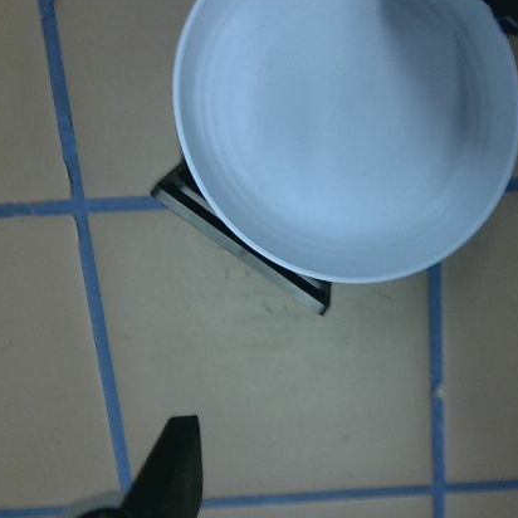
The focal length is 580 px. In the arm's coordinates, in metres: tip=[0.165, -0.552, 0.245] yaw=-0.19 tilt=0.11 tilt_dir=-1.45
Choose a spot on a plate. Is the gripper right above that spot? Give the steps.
Plate: at (346, 81)
Where the gripper would land: (340, 244)
Gap right in the image ≈ 0.007 m
Gap up in the image ≈ 0.096 m
Image right, in the arm's axes = (cos(yaw), sin(yaw)) = (cos(-0.19), sin(-0.19)) = (0.982, -0.189)
Image up, in the arm's axes = (-sin(yaw), cos(yaw)) = (0.189, 0.982)
Move = gap right * image right + gap up * image up = 0.007 * (0.982, -0.189) + 0.096 * (0.189, 0.982) = (0.025, 0.093) m
New position = tip + move = (0.165, -0.552) + (0.025, 0.093) = (0.190, -0.459) m
Distance to move = sqrt(0.025^2 + 0.093^2) = 0.096 m
Lined up (within 0.02 m)? 0.096 >= 0.02, so no
